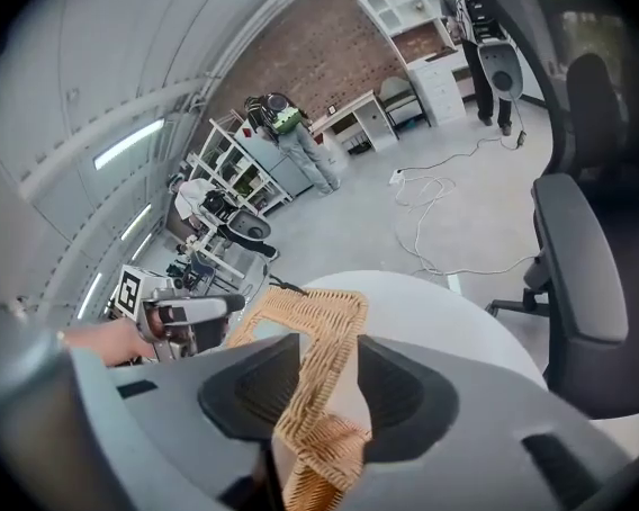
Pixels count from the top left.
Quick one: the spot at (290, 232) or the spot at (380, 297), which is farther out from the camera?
The spot at (290, 232)
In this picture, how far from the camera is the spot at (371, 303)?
21 centimeters
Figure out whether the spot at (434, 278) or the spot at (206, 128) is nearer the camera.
The spot at (434, 278)
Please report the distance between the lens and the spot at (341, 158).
241 centimeters
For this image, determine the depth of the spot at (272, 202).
330 centimeters
